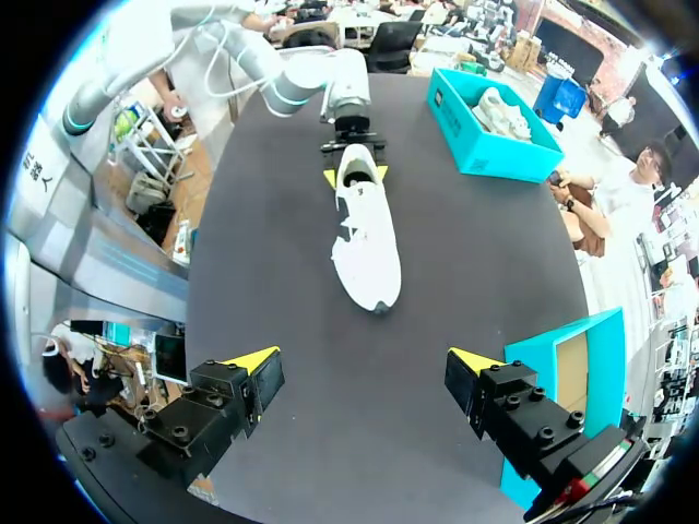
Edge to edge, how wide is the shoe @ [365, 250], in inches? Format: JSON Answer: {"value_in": 3.6}
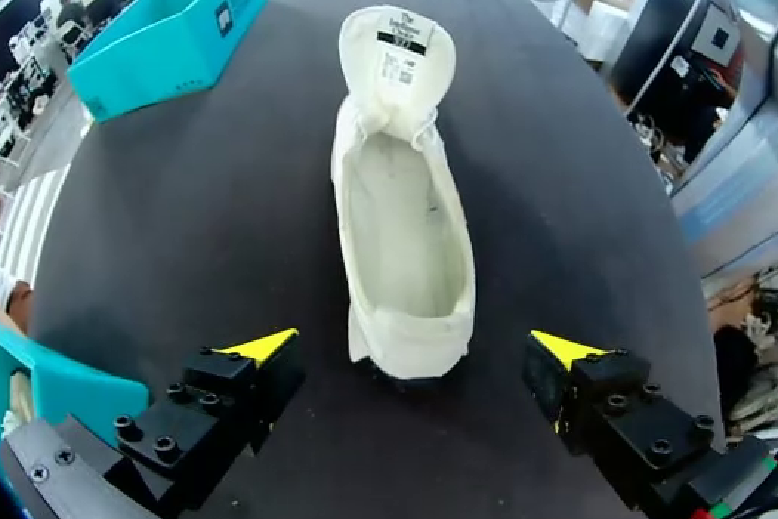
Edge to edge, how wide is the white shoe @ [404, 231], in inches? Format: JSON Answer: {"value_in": 2.9}
